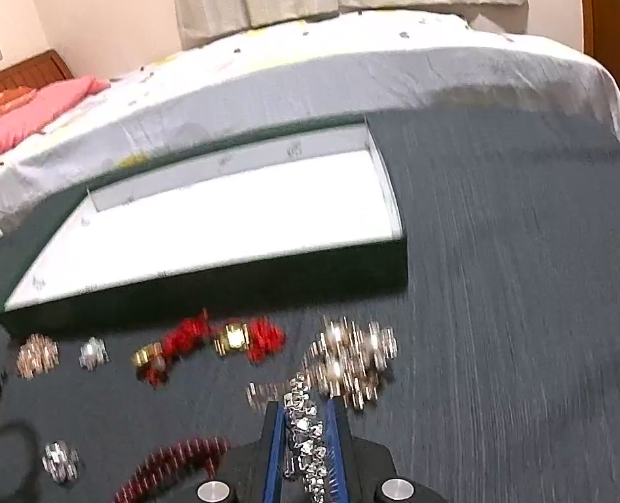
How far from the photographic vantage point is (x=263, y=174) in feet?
1.290

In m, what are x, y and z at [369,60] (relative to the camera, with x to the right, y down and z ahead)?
(0.086, -0.284, 0.541)

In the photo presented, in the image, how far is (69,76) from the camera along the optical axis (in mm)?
1941

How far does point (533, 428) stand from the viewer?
0.141m

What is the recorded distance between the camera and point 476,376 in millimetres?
169

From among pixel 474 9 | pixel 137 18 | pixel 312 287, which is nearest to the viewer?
pixel 312 287

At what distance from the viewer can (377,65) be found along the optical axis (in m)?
0.542

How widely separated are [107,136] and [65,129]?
308 millimetres

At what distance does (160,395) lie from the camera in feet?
0.652

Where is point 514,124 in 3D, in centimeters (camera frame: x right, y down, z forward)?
(24.7, -16.3, 43.1)

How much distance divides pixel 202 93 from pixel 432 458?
616 millimetres

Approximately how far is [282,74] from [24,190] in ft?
2.024

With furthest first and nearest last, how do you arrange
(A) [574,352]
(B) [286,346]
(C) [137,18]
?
(C) [137,18], (B) [286,346], (A) [574,352]

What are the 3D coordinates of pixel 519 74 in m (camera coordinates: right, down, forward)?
(0.308, -0.276, 0.503)

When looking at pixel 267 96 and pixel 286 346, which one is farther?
pixel 267 96

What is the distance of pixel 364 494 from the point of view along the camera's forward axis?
70 mm

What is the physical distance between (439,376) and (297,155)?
280mm

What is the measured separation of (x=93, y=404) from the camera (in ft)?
0.663

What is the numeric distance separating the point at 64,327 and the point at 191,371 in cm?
13.1

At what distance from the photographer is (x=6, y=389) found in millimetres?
228

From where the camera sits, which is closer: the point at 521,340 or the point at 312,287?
the point at 521,340

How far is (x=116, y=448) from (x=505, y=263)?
0.247 meters

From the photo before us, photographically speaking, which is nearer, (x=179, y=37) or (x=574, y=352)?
(x=574, y=352)
